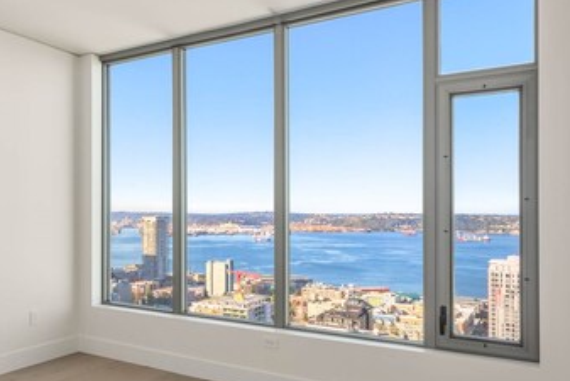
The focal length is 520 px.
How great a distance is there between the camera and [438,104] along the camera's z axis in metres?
3.51

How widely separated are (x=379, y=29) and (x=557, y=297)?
1.99 metres

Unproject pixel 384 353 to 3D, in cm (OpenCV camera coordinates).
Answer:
(61, 104, 343)

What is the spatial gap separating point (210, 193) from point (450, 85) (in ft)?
6.34

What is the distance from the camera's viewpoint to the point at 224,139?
4.28 m

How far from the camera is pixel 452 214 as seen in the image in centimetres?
347

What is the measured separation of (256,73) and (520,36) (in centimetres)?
177

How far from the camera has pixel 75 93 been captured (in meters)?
4.72

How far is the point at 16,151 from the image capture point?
161 inches

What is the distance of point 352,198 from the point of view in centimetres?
379

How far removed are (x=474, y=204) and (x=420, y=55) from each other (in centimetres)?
101

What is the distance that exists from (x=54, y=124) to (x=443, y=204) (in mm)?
3262

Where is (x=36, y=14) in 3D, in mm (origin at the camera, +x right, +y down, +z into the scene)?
(-1840, -1303, 3712)

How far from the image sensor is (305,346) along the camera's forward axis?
3.67 meters

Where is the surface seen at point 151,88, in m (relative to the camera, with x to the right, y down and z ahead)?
(-1.21, -0.91, 4.64)

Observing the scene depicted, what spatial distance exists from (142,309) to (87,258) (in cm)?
73

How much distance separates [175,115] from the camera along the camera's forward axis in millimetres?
4438

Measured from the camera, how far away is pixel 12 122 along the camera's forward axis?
13.3 ft

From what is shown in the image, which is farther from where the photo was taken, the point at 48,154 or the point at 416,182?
the point at 48,154

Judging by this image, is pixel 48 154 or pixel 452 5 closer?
pixel 452 5
